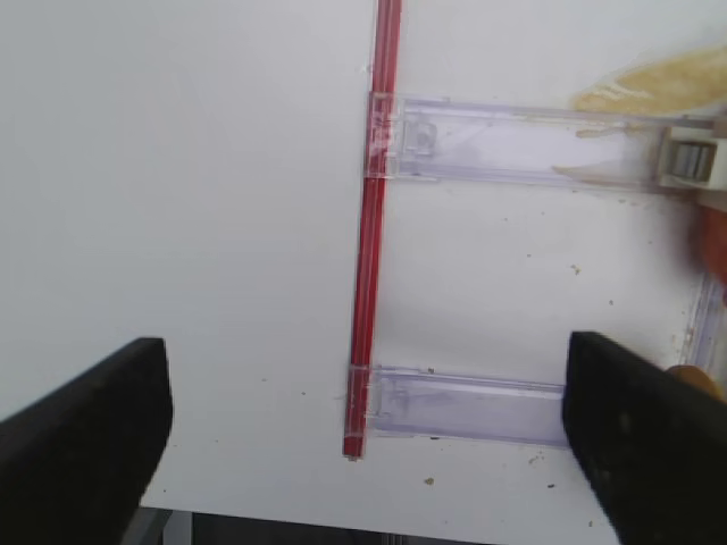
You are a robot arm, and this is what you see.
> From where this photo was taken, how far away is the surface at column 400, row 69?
255 mm.
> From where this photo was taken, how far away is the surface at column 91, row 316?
297 mm.
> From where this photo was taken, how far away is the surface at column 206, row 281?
288 mm.
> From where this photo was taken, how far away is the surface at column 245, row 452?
312 mm.
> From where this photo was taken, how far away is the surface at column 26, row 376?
309 mm.
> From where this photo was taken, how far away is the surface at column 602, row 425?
104 mm.
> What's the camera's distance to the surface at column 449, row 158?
264 mm.
